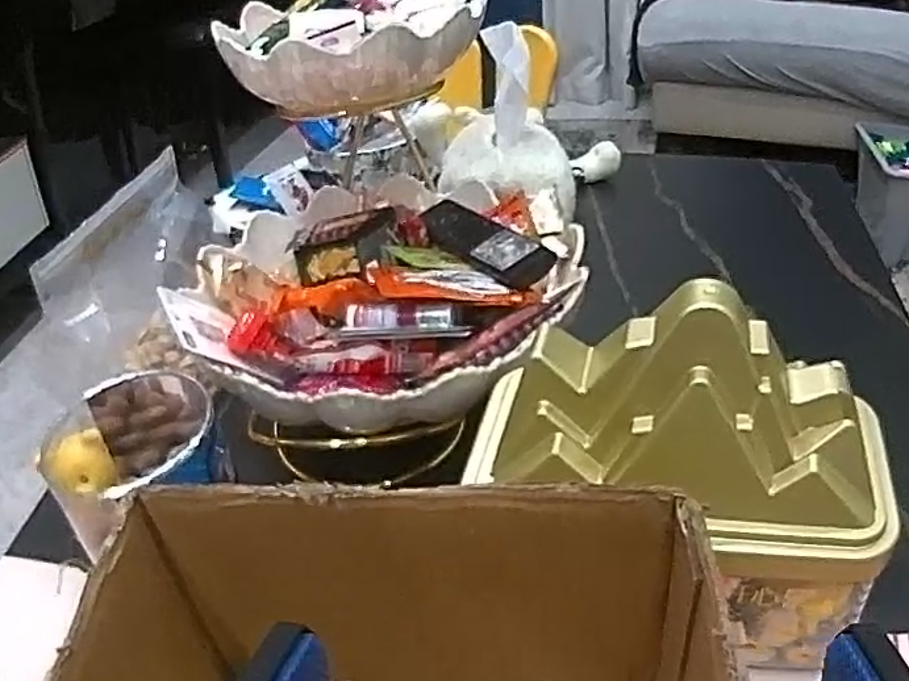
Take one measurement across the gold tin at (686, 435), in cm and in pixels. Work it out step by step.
True size ≈ 18.9 cm
Edges: (538, 344), (887, 558)
Size in pixels = sqrt((887 - 538)^2 + (558 - 344)^2) = 409 px
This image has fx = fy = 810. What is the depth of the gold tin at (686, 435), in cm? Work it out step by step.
Depth = focal length * true size / size in pixels = 810 * 18.9 / 409 = 37.4 cm
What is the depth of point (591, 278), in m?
0.740
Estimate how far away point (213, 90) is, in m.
1.748
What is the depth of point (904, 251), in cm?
157.4
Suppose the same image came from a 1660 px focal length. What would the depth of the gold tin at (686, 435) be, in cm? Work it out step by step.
Depth = focal length * true size / size in pixels = 1660 * 18.9 / 409 = 76.7 cm
